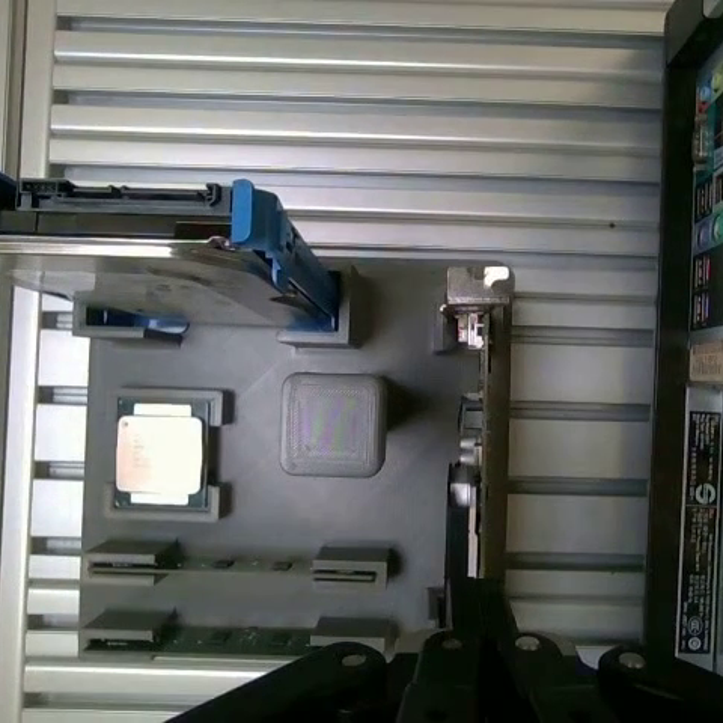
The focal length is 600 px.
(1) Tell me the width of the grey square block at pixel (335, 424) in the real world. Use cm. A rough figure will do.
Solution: Approximately 3 cm
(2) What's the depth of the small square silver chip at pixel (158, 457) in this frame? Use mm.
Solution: Approximately 289 mm
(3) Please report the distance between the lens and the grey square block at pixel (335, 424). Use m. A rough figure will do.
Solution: Approximately 0.16 m
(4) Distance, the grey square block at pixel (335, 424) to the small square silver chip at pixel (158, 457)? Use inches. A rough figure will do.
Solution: Approximately 7 in
